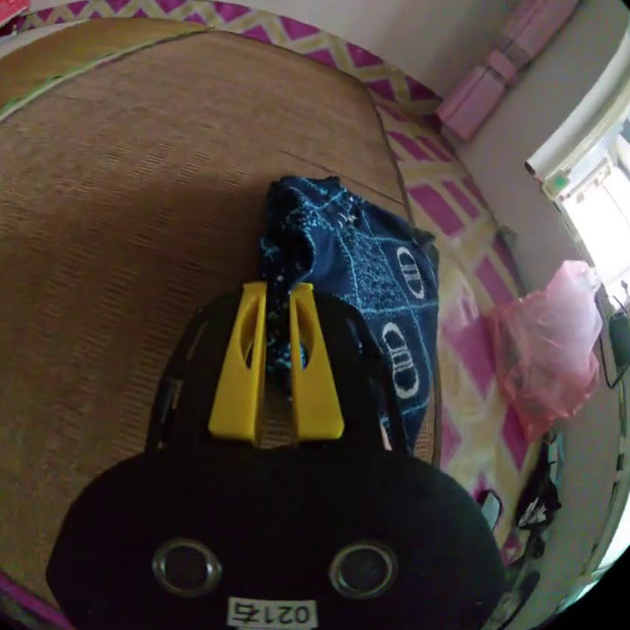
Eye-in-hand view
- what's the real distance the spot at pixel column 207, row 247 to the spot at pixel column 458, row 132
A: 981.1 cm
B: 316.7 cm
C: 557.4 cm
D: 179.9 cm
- D
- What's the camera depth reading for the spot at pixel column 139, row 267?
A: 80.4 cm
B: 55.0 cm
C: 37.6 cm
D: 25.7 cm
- D
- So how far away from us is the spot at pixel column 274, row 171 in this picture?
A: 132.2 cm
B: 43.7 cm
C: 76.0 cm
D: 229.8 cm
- B
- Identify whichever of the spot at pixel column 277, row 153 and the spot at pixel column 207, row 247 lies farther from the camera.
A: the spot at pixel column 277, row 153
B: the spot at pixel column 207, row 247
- A
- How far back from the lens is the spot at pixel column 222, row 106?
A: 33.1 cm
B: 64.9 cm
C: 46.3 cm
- C
